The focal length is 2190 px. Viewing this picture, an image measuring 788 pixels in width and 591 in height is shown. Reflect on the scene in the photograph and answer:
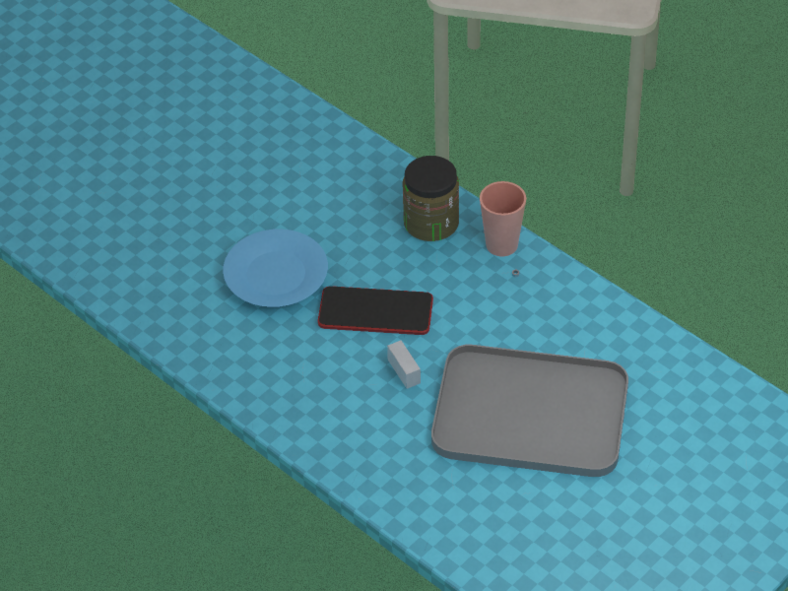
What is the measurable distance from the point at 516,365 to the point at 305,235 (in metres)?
0.376

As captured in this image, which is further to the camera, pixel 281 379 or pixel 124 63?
pixel 124 63

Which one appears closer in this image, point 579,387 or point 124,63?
point 579,387

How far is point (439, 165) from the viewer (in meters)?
3.093

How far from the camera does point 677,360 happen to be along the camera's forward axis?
2983 millimetres

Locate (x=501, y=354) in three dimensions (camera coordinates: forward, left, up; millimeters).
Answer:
(2989, -147, -80)

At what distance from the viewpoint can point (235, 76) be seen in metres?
3.378

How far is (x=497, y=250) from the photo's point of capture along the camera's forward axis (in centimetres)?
310.7

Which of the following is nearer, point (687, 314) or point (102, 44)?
point (102, 44)

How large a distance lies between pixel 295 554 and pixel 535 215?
93.5cm

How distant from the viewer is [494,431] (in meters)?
2.905

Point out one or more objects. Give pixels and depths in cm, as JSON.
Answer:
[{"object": "block", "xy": [404, 364], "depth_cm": 294.7}, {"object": "plate", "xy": [275, 268], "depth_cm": 310.6}]

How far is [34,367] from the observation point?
4.169 meters

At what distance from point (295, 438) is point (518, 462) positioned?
298 millimetres

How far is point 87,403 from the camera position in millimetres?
4109

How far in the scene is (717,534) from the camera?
2.792 meters

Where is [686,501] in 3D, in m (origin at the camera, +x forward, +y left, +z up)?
(2.826, -0.377, -0.266)

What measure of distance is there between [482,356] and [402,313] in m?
0.132
